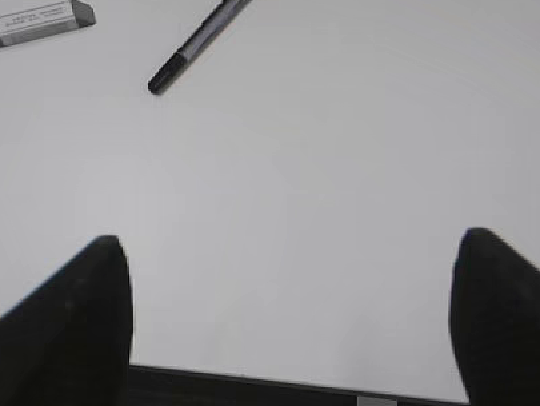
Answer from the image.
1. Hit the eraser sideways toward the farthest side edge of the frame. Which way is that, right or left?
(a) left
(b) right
b
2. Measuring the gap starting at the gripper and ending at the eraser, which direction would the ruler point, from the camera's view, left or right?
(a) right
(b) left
b
